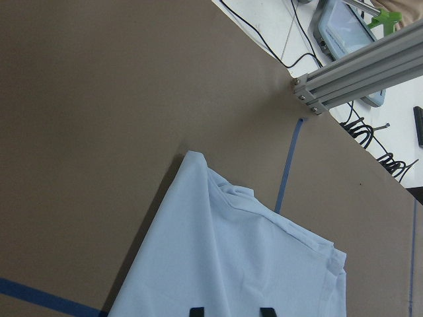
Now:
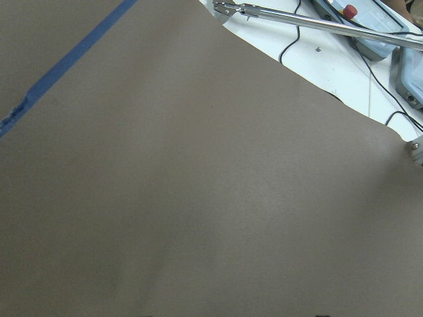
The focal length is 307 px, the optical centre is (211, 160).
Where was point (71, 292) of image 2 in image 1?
[14, 144]
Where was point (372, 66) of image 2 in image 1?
[298, 7]
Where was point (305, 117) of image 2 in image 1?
[214, 44]
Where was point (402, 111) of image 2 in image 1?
[313, 53]
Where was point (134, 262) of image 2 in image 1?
[62, 131]
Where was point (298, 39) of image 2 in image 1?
out of view
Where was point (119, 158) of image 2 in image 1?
[52, 54]
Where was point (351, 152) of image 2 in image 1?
[246, 79]
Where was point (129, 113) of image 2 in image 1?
[62, 17]
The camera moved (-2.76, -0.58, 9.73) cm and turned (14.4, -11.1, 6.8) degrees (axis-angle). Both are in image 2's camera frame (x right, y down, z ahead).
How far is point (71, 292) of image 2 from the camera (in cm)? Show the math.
Match in image 1: (14, 144)
Lens distortion: small
Without the rotation = (14, 144) rotated by (-14.4, 11.1, -6.8) degrees = (90, 239)
Shift in y = 239 - 292 = -53 px
Pixels from centre = 239 - 160 = 79 px
Depth = (focal length × move down - pixels from centre × move ahead) / shift = (307 × (-0.58) - 79 × 9.73) / (-53) = (-178.06 - 768.67) / (-53) = -946.73 / (-53) = 17.9 cm
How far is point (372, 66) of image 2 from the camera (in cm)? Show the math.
Match in image 1: (298, 7)
Lens distortion: small
Without the rotation = (298, 7) rotated by (-14.4, 11.1, -6.8) degrees = (341, 75)
Shift in x = 341 - 372 = -31 px
Pixels from centre = 341 - 211 = 130 px
Depth = (focal length × move right - pixels from centre × move ahead) / shift = (307 × (-2.76) - 130 × 9.73) / (-31) = (-847.32 - 1264.9) / (-31) = -2112.22 / (-31) = 68.1 cm
